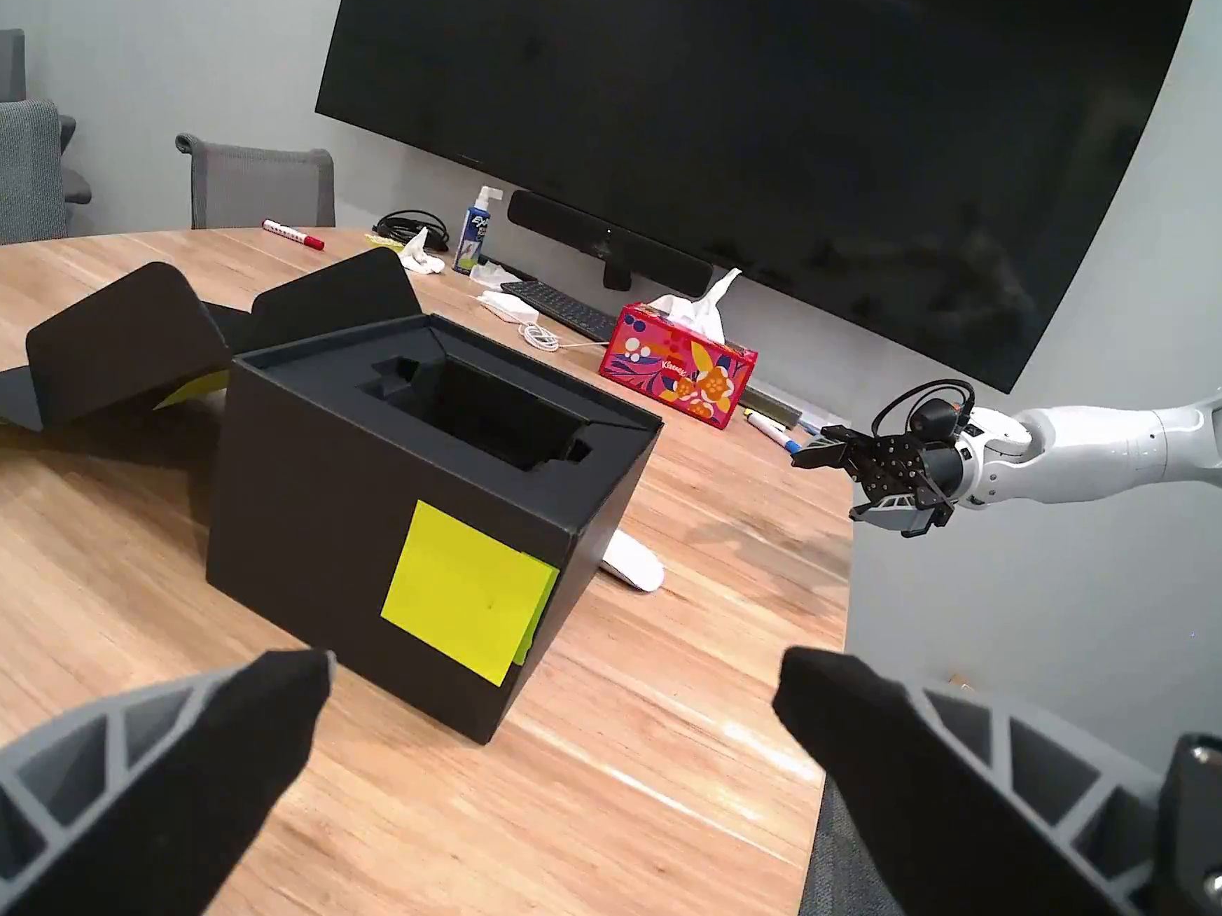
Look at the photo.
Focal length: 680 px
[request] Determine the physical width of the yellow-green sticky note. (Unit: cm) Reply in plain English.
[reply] I'd say 8.1 cm.
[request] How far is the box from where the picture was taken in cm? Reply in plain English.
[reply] Its depth is about 36.4 cm.
